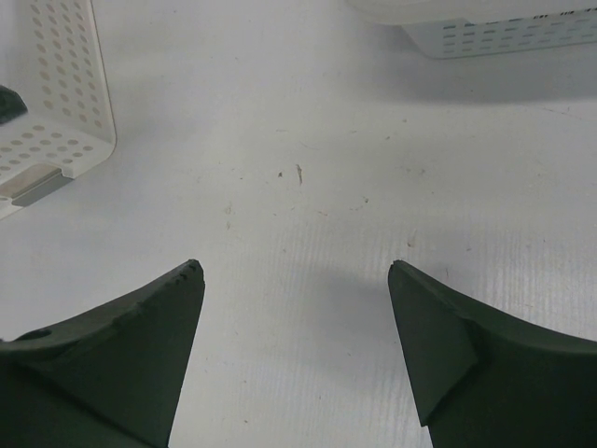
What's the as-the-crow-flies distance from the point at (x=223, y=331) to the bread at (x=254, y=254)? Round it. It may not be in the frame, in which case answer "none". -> none
I want to know how far the point at (x=279, y=161) is from the point at (x=187, y=136). Round it. -> 10 cm
Point to the table, then give the depth in cm. It may not be in the frame, in which case answer "none". -> (x=294, y=275), 27 cm
How far is the point at (x=577, y=313) to the point at (x=335, y=81)? Round it. -> Close to 22 cm.
